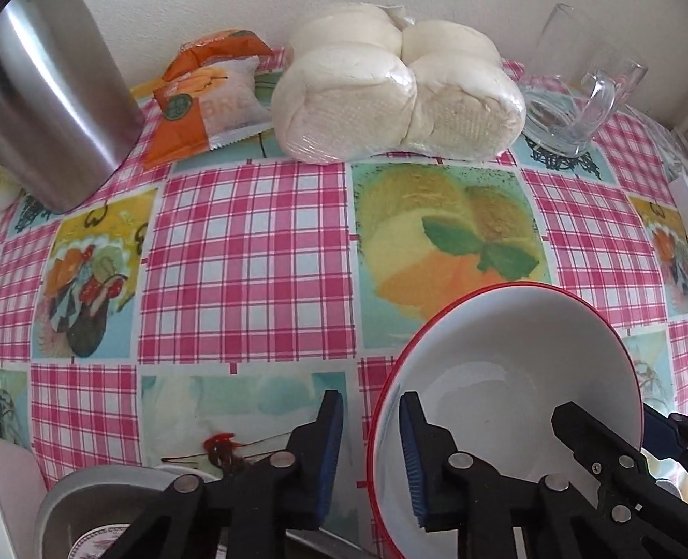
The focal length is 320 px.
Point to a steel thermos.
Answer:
(47, 91)

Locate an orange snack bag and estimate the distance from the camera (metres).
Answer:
[202, 97], 0.165 metres

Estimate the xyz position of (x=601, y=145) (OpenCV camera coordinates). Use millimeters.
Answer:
(248, -145, 217)

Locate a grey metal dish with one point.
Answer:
(52,516)

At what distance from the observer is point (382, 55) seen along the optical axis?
0.132 m

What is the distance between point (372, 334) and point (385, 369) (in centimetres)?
1.9

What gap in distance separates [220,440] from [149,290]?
94mm

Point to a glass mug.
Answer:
(570, 112)

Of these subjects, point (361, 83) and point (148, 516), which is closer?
point (148, 516)

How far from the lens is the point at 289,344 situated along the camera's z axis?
0.497ft

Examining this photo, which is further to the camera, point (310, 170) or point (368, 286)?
point (310, 170)

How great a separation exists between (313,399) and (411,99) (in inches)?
6.24

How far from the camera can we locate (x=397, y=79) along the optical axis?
0.438ft

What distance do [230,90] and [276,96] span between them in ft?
0.174

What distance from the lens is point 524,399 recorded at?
132 mm

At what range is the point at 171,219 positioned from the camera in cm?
17.8

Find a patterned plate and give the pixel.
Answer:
(88,547)

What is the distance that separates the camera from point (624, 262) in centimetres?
16.7

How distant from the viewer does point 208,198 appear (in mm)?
182

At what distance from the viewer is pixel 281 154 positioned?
0.640 ft

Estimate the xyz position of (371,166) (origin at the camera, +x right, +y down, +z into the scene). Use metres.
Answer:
(0.016, -0.070, 0.187)

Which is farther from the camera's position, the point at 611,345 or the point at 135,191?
the point at 135,191
